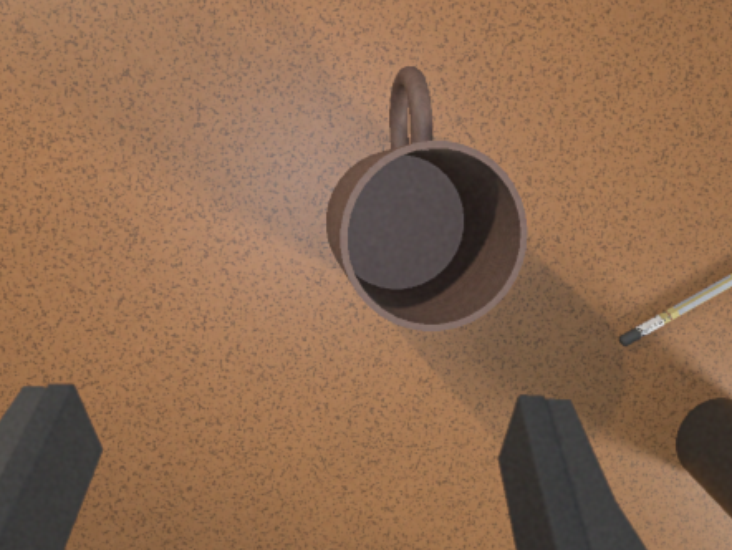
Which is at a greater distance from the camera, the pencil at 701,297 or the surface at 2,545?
pencil at 701,297

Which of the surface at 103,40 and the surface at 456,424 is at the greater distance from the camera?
surface at 456,424

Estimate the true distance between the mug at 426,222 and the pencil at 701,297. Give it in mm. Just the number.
178

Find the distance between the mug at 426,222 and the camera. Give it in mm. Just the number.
331

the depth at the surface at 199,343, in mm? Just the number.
329

